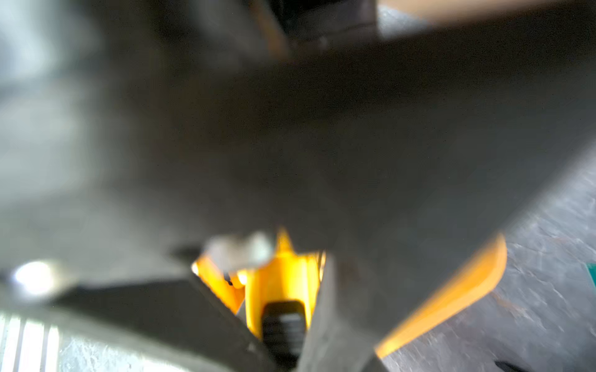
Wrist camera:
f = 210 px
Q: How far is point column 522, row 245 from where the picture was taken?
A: About 8.4 inches from the camera.
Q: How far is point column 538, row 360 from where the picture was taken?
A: About 7.0 inches from the camera.
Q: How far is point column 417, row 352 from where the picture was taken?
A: About 7.4 inches from the camera.
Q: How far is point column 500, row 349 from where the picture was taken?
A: About 7.2 inches from the camera.
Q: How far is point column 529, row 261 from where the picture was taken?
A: About 8.2 inches from the camera.
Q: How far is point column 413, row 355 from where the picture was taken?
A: About 7.4 inches from the camera.
